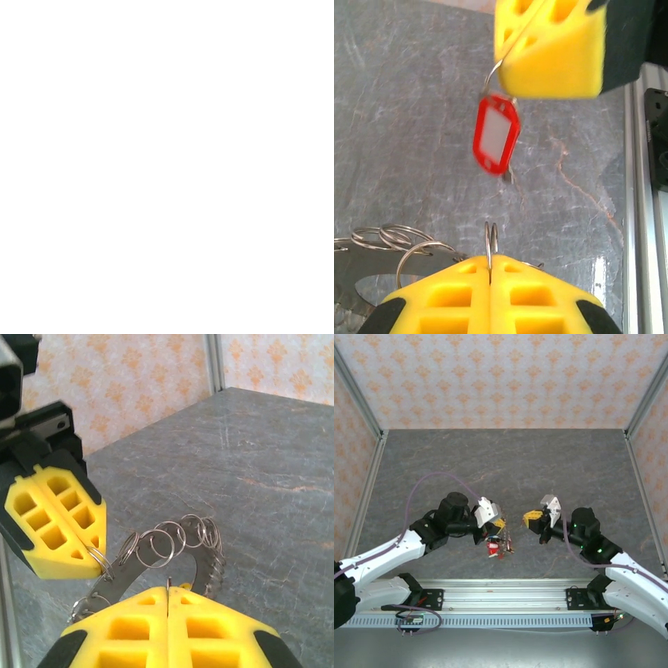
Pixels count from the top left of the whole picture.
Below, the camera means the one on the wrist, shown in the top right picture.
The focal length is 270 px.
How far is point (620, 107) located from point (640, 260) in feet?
0.785

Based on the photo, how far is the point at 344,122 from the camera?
349mm

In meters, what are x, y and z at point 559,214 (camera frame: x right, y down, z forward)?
(0.063, 0.052, 0.303)

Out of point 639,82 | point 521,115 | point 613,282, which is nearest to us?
point 613,282

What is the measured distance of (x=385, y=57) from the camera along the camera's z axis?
444mm

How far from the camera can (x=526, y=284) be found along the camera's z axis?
0.072 m

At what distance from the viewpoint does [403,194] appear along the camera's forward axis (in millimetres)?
296

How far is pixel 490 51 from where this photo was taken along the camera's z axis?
1.602ft

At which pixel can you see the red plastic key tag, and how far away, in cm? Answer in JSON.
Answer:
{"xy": [495, 135], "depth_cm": 11.8}

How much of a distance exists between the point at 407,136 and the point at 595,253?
258mm

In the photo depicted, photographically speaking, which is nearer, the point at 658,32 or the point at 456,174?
the point at 658,32

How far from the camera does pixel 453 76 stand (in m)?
0.432

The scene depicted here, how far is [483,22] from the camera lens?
21.67 inches

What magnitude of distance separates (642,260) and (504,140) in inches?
9.62

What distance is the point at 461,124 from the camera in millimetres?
370

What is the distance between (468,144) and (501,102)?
24.5 cm

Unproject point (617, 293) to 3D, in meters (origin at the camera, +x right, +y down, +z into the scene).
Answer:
(0.109, 0.118, 0.259)

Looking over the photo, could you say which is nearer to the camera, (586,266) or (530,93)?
(530,93)
